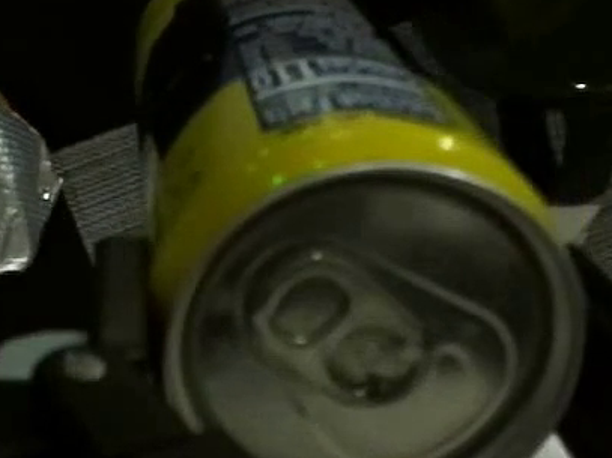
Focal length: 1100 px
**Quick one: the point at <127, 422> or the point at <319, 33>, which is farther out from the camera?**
the point at <319, 33>

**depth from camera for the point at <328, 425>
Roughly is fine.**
approx. 16 cm

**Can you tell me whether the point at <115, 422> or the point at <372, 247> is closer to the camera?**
the point at <115, 422>

